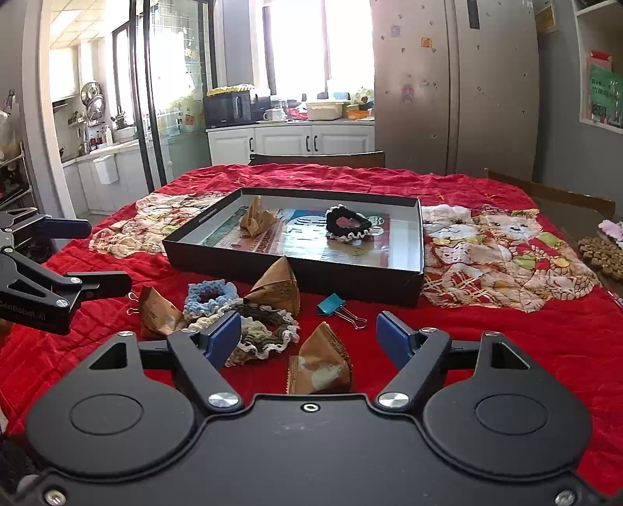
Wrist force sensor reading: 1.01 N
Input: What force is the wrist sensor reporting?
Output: 1.01 N
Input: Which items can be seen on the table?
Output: Tray, scrunchies, crumpled brown wrappers, binder clip, cloths
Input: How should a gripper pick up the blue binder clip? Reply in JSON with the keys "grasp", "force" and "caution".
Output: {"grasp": "pinch the blue body from its sides", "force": "light to moderate", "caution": "avoid squeezing the wire handles together, which would open the clip"}
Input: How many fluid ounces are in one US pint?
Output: There are 16 US fluid ounces in one US pint.
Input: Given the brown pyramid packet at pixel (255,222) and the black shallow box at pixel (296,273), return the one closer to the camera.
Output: The black shallow box
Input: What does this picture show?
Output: A robot's grippers face a table with a red quilted cloth, a black-rimmed tray, scrunchies and crumpled brown wrappers, with a kitchen behind.
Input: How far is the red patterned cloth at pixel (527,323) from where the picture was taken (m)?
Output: About 0.229 m
